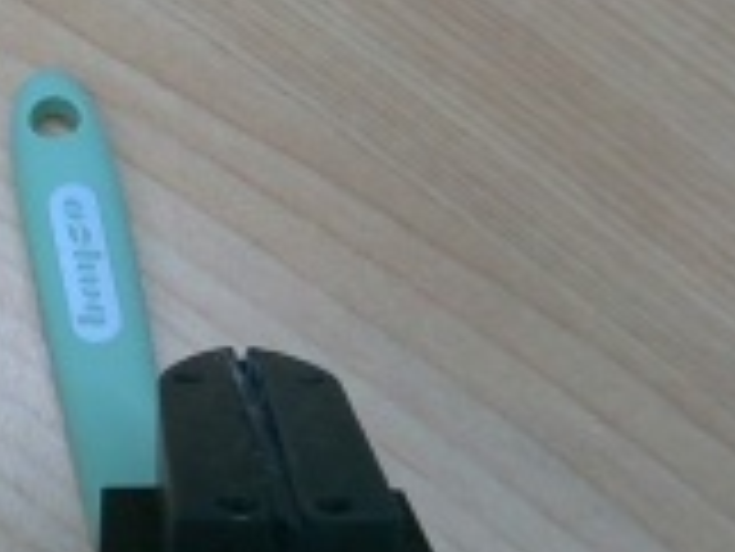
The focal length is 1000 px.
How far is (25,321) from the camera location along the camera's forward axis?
0.139m

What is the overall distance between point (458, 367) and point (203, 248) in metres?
0.042

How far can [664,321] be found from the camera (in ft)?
0.536

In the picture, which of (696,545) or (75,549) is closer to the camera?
(75,549)

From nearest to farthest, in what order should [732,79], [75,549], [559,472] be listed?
[75,549], [559,472], [732,79]

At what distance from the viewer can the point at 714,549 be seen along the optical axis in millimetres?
151

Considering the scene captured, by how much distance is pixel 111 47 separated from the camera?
0.159 meters

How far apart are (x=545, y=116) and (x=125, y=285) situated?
0.246ft

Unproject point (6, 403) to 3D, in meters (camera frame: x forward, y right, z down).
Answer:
(0.134, -0.051, 0.018)

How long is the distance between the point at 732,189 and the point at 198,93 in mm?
86

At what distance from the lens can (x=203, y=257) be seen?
0.149 metres

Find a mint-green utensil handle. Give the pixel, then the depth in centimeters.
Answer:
[79, 253], 13.8 centimeters

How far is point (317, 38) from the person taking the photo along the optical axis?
16.8 centimetres

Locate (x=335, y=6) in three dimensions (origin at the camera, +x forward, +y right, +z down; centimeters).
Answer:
(17.2, -0.6, -4.4)

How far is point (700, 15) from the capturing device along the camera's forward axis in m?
0.187

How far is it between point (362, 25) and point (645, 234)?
2.21 inches

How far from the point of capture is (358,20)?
17.2cm

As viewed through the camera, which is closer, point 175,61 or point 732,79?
point 175,61
